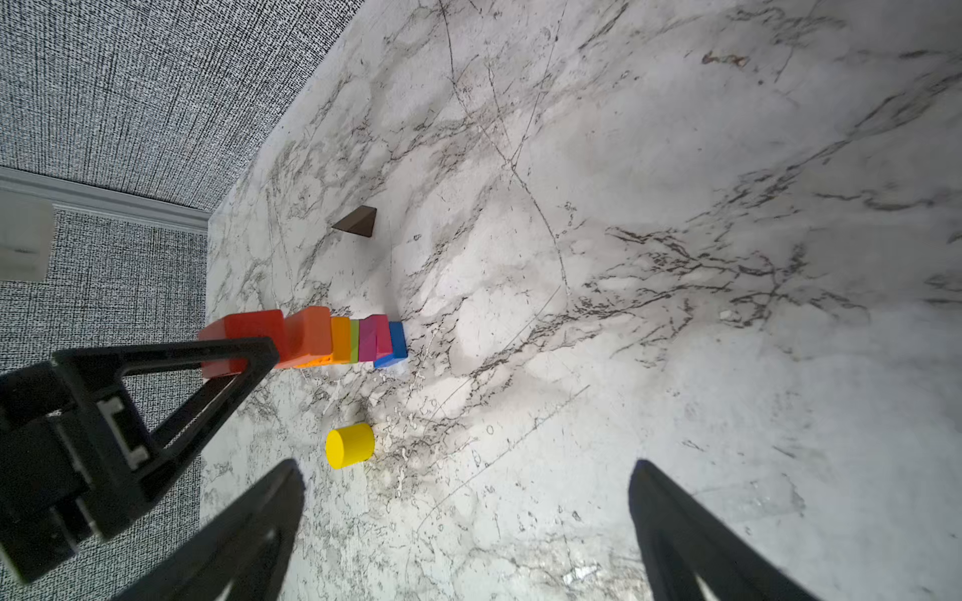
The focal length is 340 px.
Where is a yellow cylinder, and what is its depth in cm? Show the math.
Position in the image: (348, 441)
Edge pixels: (326, 451), (373, 440)
Span in pixels = sqrt((373 - 326)^2 + (451 - 440)^2) = 48 px
Actual span ≈ 4.0 cm
Distance from the camera = focal length * actual span / span in pixels = 340 * 4.0 / 48 = 28.3 cm
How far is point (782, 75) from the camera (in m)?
0.142
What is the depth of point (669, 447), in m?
0.157
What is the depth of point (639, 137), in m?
0.177
